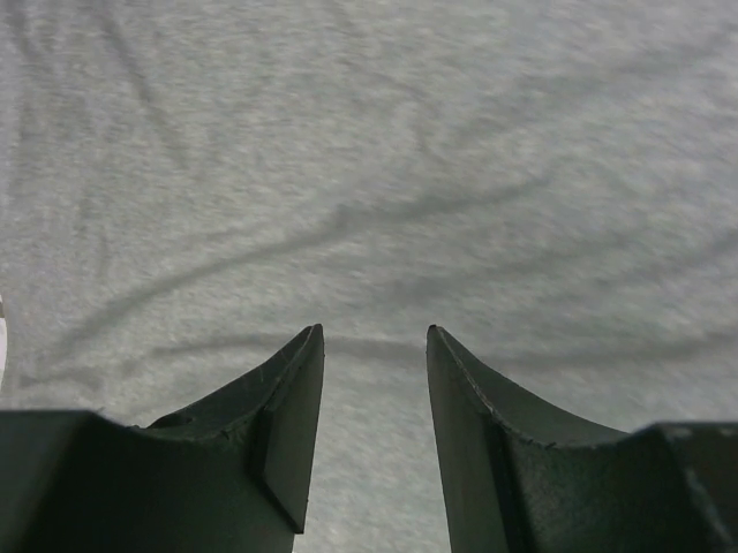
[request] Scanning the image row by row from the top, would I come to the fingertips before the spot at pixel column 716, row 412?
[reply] yes
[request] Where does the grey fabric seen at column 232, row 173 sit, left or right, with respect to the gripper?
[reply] left
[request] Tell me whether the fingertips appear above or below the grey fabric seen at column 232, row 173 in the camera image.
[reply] below
